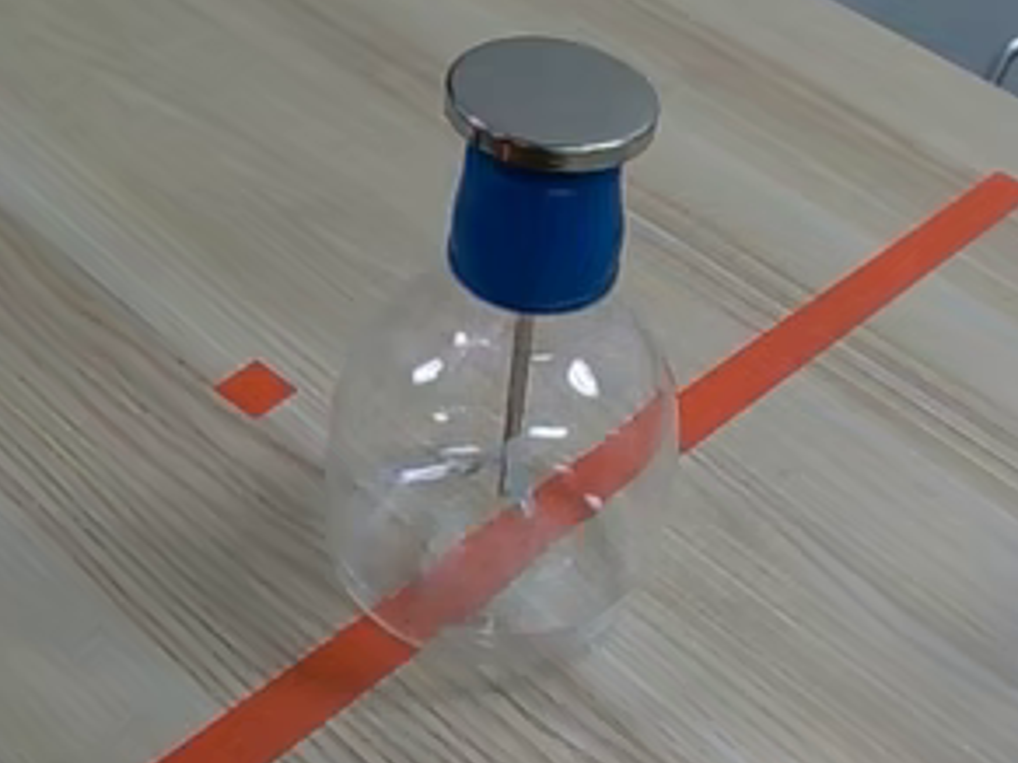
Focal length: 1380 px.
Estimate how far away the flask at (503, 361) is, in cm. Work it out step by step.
True size ≈ 15.4 cm
Opposite edges: (503, 40), (503, 652)
Size in the image = 652 − 40 = 612 px
Depth = focal length × true size ÷ size in the image = 1380 × 15.4 ÷ 612 = 34.7 cm
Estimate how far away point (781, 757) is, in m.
0.378
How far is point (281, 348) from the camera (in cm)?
45.7
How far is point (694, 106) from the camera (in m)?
0.588
